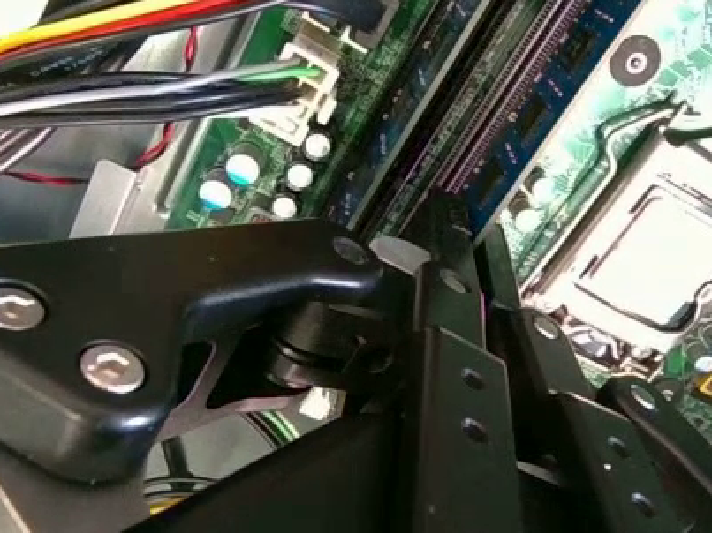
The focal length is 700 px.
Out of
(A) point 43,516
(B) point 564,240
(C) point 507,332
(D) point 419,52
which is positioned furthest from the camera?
(B) point 564,240

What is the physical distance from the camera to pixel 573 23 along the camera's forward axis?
5.93 inches

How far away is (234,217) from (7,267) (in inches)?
3.94

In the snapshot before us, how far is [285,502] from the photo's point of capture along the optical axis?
0.242 feet

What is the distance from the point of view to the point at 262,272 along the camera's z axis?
0.101 metres

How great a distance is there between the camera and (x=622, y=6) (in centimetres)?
13.8

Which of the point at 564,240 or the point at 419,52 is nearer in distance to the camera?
the point at 419,52

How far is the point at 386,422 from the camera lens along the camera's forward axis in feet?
0.305

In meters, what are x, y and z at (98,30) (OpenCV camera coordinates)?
(-0.039, -0.035, 0.108)

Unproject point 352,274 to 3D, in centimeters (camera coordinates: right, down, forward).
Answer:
(0.0, 0.1, 11.2)

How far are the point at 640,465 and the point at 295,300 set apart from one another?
5.5 cm

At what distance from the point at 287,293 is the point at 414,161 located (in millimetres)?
73

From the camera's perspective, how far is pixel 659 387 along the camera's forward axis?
0.677 ft

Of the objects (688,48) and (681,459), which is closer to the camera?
(681,459)

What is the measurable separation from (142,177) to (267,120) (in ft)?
0.187

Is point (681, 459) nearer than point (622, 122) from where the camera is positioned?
Yes

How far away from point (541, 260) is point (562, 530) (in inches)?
4.17

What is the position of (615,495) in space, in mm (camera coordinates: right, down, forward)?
(33, 29, 85)

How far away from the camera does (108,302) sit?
0.269 feet

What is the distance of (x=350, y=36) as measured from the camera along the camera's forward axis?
151 millimetres

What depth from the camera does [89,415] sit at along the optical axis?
0.224 feet

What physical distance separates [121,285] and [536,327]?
0.254 feet

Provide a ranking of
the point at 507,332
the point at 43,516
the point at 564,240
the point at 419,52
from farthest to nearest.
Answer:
the point at 564,240
the point at 419,52
the point at 507,332
the point at 43,516
